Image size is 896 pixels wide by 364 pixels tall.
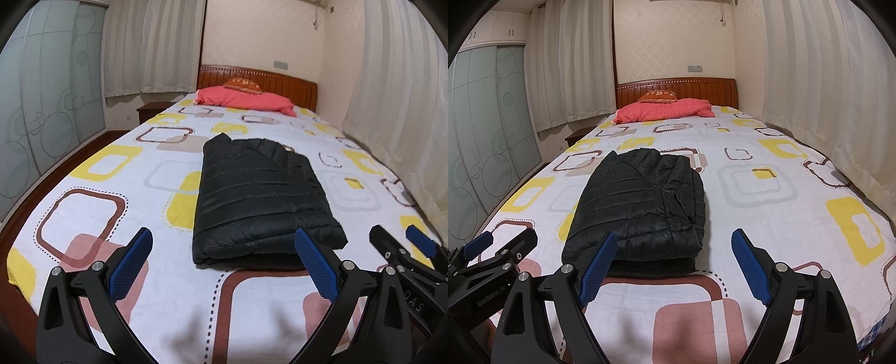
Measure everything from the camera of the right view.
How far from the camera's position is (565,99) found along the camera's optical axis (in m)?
1.458

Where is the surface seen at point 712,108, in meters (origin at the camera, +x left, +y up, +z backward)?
(-0.380, 0.806, -1.563)

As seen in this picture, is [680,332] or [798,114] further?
[798,114]

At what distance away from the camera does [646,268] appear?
0.247m

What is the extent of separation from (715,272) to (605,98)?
6.340 feet

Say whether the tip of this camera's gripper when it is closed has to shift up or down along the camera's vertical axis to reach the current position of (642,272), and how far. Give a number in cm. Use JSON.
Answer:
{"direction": "down", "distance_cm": 9.7}

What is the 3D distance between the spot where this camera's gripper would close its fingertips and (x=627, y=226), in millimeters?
129

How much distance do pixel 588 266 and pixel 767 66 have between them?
1.252m

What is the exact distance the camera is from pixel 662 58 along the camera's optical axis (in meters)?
1.455

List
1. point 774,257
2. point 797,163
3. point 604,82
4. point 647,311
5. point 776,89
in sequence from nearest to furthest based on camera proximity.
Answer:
1. point 647,311
2. point 774,257
3. point 797,163
4. point 776,89
5. point 604,82

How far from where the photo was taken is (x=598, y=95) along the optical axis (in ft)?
5.150

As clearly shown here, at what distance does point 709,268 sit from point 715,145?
58.0 cm

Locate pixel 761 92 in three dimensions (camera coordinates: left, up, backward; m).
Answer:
(-0.675, 0.746, -1.048)

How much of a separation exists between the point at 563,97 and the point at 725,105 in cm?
186.5

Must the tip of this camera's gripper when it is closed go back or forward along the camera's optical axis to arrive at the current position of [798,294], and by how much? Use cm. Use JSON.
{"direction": "back", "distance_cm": 7.3}

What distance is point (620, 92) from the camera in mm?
1603

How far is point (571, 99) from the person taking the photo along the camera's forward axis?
4.862ft

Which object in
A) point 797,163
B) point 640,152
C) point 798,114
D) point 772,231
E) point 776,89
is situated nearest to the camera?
point 772,231

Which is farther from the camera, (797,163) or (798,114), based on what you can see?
(798,114)

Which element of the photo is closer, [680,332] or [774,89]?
[680,332]

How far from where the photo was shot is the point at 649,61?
4.831 feet

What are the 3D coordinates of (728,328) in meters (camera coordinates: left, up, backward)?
(-0.076, -0.197, -0.172)

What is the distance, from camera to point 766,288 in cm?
6.3

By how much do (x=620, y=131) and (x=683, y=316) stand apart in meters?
1.150

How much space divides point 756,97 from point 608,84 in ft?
4.787

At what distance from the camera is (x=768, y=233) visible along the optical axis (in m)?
0.314

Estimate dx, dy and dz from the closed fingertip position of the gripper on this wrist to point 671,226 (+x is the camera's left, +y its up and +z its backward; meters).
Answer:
(0.006, -0.016, -0.106)
